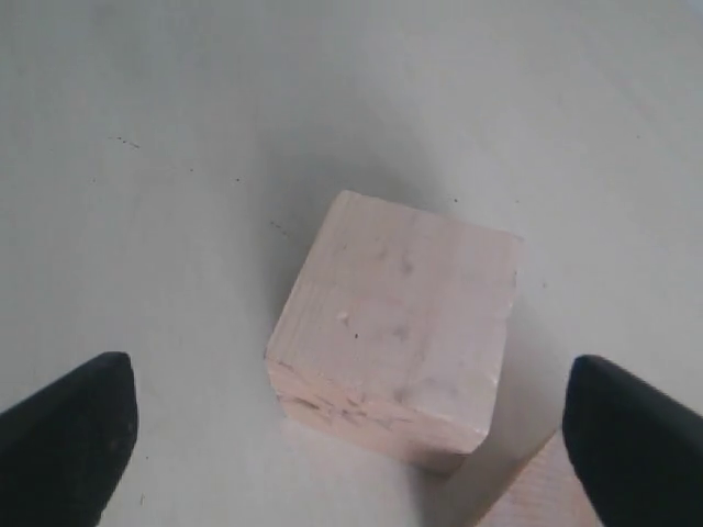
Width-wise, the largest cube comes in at 74 mm.
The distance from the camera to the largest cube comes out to 179 mm.
